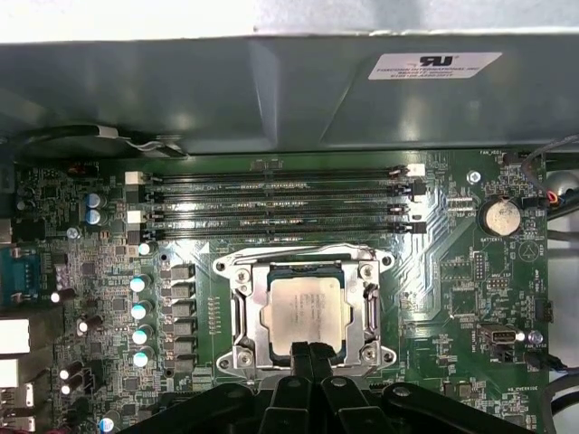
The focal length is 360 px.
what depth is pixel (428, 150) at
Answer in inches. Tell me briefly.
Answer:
8.1 inches, roughly.
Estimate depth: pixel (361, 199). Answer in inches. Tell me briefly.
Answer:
About 8.0 inches from the camera.
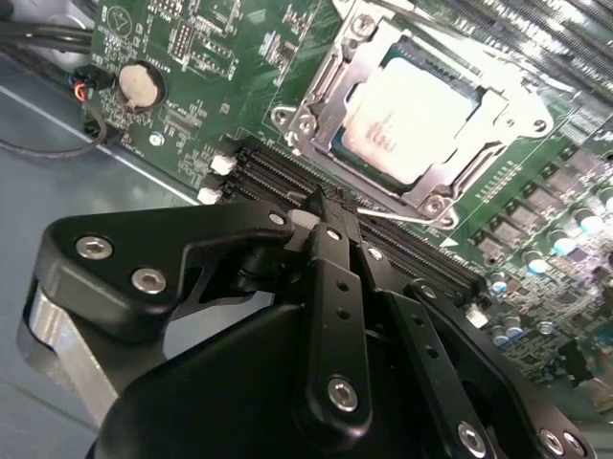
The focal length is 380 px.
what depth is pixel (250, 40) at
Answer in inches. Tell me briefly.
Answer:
6.4 inches, roughly.
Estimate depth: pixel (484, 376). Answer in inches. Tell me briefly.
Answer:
About 3.8 inches from the camera.
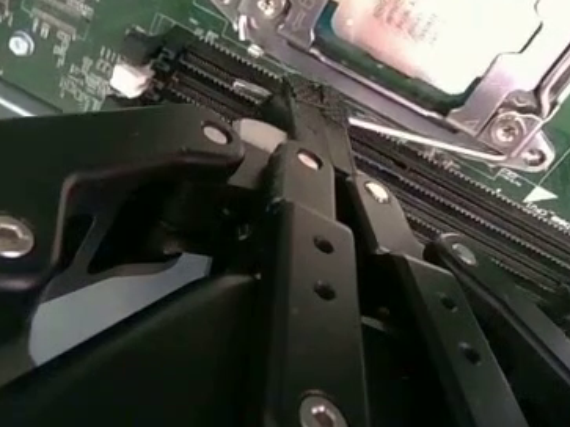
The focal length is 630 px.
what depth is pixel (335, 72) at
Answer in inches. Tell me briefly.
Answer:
6.5 inches, roughly.
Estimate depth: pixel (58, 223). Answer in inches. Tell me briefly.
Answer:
About 2.9 inches from the camera.
